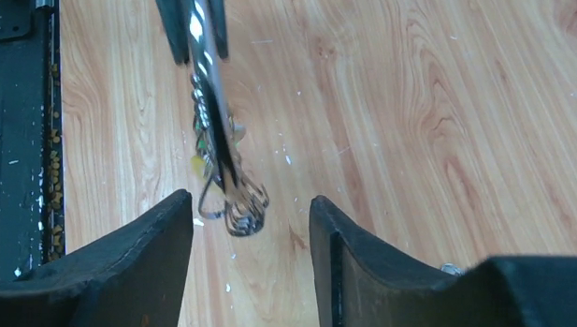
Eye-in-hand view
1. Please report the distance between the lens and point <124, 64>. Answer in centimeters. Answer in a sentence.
From the lens, point <124, 64> is about 40.4 centimeters away.
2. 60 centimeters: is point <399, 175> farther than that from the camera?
no
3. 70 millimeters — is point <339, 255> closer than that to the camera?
no
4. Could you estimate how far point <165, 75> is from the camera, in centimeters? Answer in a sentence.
The camera sees point <165, 75> at a depth of 40.1 centimeters.
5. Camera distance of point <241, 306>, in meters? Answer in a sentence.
Seen from the camera, point <241, 306> lies at a depth of 0.337 meters.
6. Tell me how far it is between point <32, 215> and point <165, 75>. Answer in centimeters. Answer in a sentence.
From point <32, 215> to point <165, 75> it is 18.2 centimeters.
